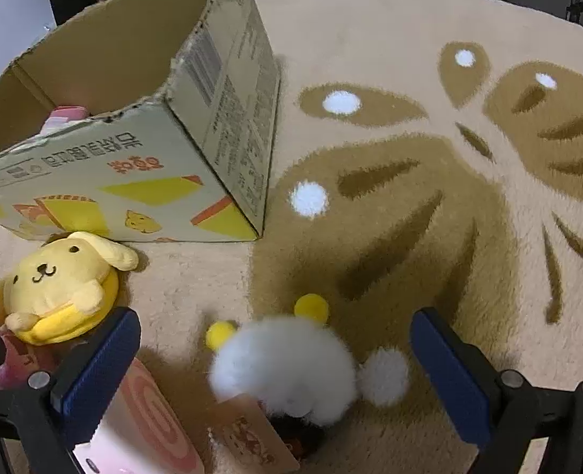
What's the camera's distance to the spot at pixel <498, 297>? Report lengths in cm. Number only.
14.1
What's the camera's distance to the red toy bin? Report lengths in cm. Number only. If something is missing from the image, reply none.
none
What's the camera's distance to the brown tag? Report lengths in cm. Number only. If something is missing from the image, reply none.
11.6
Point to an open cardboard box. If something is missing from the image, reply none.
<128, 160>
